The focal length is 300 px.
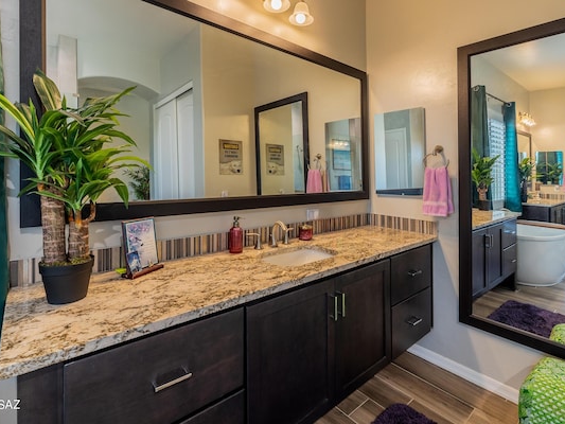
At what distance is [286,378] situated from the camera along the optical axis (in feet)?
4.09

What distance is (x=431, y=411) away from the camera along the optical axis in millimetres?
1739

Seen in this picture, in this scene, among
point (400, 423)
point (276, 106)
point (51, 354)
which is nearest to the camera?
point (51, 354)

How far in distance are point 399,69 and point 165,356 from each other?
2.41 meters

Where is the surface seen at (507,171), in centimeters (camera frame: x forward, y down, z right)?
(189, -25, 136)

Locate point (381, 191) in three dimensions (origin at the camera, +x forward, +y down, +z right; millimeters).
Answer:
(2511, -169, 802)

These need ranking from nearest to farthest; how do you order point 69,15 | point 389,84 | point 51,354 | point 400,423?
point 51,354 → point 69,15 → point 400,423 → point 389,84

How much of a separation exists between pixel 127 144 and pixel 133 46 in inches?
18.0

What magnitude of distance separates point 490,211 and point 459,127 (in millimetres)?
576

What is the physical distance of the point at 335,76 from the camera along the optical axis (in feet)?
7.62

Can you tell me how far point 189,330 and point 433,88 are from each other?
7.15 ft

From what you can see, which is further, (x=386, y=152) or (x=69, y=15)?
(x=386, y=152)

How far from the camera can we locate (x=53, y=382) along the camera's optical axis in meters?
0.73

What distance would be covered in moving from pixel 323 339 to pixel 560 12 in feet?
6.86

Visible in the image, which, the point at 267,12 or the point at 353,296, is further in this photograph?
the point at 267,12

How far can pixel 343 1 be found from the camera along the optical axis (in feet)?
7.72

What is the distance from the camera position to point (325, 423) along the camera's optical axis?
5.45ft

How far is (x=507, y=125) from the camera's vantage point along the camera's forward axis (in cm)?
187

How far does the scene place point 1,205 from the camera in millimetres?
1014

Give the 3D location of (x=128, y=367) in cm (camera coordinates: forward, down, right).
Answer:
(83, 43, -43)

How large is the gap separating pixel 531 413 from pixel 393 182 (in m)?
1.57

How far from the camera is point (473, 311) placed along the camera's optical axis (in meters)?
2.05

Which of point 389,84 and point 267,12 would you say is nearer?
point 267,12
